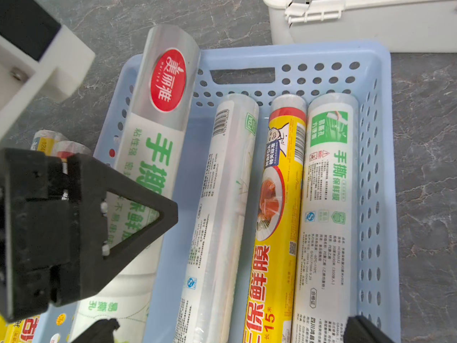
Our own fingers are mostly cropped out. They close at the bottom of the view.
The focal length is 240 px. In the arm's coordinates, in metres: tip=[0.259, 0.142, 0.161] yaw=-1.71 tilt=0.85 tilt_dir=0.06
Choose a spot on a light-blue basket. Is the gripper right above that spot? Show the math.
Light-blue basket: at (308, 70)
Going straight down, the gripper lands at: (258, 318)
Gap right in the image ~ 0.059 m
Gap up in the image ~ 0.204 m
Image right, in the arm's axes = (cos(yaw), sin(yaw)) = (cos(-1.71), sin(-1.71)) = (-0.139, -0.990)
Image up, in the arm's axes = (-sin(yaw), cos(yaw)) = (0.990, -0.139)
Move = gap right * image right + gap up * image up = 0.059 * (-0.139, -0.990) + 0.204 * (0.990, -0.139) = (0.194, -0.087) m
Target = tip + move = (0.259, 0.142) + (0.194, -0.087) = (0.453, 0.055) m
Distance to move = sqrt(0.194**2 + (-0.087)**2) = 0.213 m
Lined up (within 0.02 m)? 0.213 >= 0.02, so no
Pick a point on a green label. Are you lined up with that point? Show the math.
Green label: at (329, 123)
Going straight down, the gripper lands at: (258, 318)
Gap right in the image ~ 0.075 m
Gap up in the image ~ 0.158 m
Image right, in the arm's axes = (cos(yaw), sin(yaw)) = (cos(-1.71), sin(-1.71)) = (-0.139, -0.990)
Image up, in the arm's axes = (-sin(yaw), cos(yaw)) = (0.990, -0.139)
Move = gap right * image right + gap up * image up = 0.075 * (-0.139, -0.990) + 0.158 * (0.990, -0.139) = (0.146, -0.096) m
Target = tip + move = (0.259, 0.142) + (0.146, -0.096) = (0.405, 0.046) m
Distance to move = sqrt(0.146**2 + (-0.096)**2) = 0.175 m
Lined up (within 0.02 m)? 0.175 >= 0.02, so no
